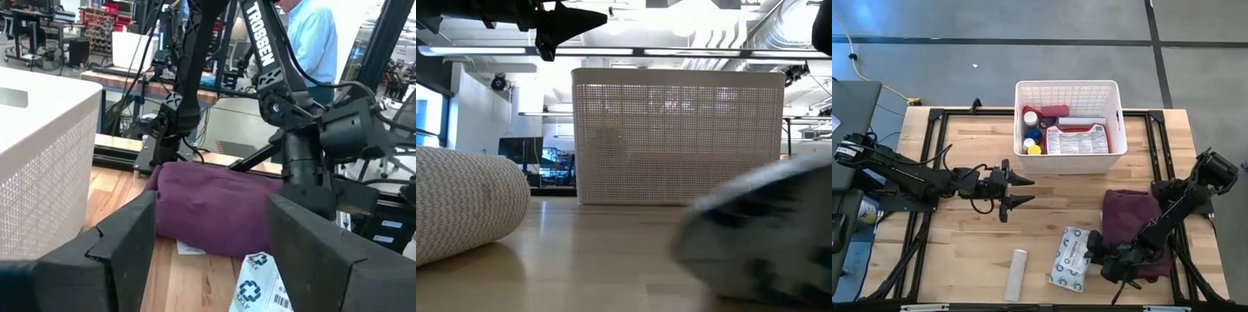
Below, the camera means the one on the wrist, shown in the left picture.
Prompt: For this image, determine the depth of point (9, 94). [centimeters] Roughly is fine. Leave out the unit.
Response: 38

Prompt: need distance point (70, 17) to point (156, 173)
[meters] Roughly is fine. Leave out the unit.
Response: 5.56

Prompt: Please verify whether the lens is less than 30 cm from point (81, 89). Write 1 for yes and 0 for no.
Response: 0

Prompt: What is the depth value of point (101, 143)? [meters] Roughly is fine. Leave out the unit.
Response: 0.70

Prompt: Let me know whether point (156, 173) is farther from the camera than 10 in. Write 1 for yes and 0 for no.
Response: 1

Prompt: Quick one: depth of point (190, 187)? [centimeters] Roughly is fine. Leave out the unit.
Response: 49

